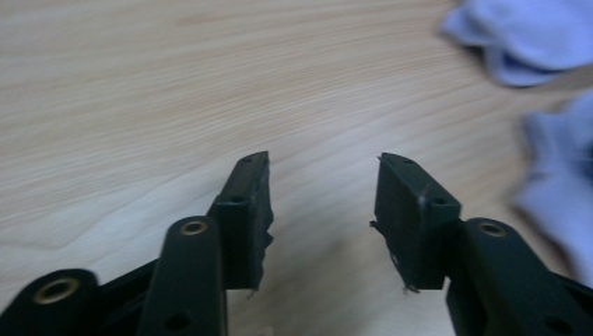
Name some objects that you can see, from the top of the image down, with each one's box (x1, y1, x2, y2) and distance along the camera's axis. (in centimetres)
- light purple cloth: [441, 0, 593, 87], 15.9 cm
- light purple cloth: [515, 91, 593, 287], 13.1 cm

